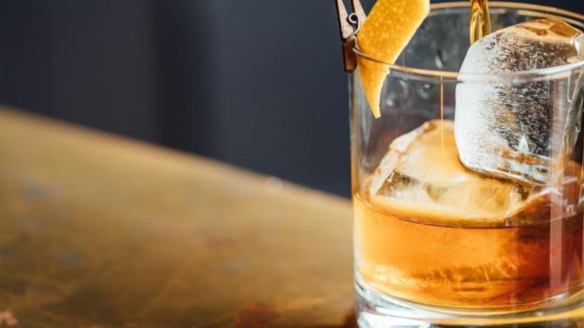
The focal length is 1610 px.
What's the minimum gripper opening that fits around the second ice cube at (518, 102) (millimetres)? 38
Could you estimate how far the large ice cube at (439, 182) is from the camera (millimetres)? 522
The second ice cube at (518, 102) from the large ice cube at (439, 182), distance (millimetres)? 39
